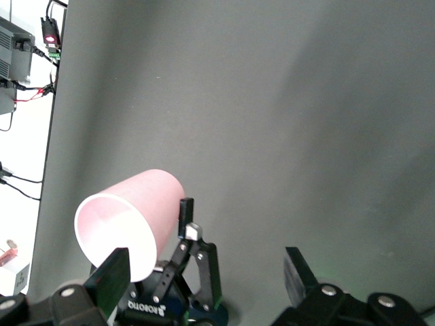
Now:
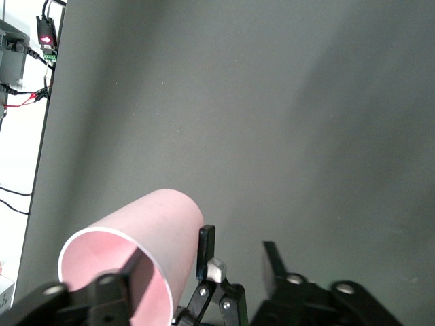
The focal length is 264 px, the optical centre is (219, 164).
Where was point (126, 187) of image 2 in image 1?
[128, 174]
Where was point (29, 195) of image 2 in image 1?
[40, 183]
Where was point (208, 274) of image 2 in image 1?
[186, 233]
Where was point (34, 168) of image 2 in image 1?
[43, 157]
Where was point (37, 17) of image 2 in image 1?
[41, 18]
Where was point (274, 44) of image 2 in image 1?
[258, 40]
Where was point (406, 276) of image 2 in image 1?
[383, 251]
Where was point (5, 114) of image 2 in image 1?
[15, 108]
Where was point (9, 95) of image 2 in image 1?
[18, 91]
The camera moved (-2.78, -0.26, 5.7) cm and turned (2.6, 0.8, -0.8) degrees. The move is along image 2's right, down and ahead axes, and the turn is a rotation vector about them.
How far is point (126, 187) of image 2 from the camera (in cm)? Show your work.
Match in image 1: (128, 174)
Lens distortion: small
With the camera's turn undone = (128, 174) rotated by (-2.6, -0.8, 0.8) degrees = (123, 185)
Shift in x = 123 - 126 = -3 px, too small to triangulate
Depth ≈ 66.6 cm
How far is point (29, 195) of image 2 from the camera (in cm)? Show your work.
Match in image 1: (40, 183)
Lens distortion: small
With the camera's turn undone = (40, 183) rotated by (-2.6, -0.8, 0.8) degrees = (33, 193)
Shift in x = 33 - 29 = 4 px, too small to triangulate
Depth ≈ 74.0 cm
